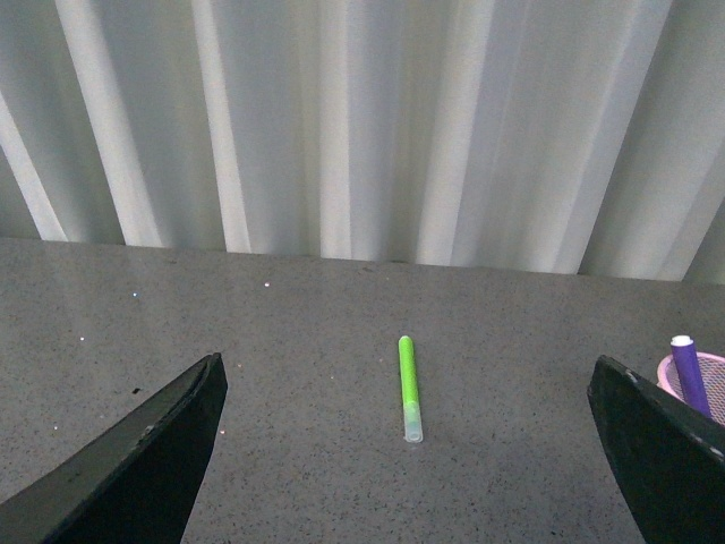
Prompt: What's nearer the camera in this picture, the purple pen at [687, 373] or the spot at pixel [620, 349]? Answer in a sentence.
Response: In this photo, of the purple pen at [687, 373] and the spot at pixel [620, 349], the one closer to the camera is the purple pen at [687, 373].

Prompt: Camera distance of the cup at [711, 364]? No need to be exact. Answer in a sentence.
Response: From the lens, the cup at [711, 364] is about 378 mm away.

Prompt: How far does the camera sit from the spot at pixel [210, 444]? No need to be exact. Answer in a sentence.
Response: The spot at pixel [210, 444] sits 92 mm from the camera.

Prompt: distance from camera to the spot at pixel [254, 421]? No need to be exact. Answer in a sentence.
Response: Along the camera's viewing axis, the spot at pixel [254, 421] is 422 mm out.

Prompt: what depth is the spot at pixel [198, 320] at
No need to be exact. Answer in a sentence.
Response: Measured from the camera, the spot at pixel [198, 320] is 551 mm away.

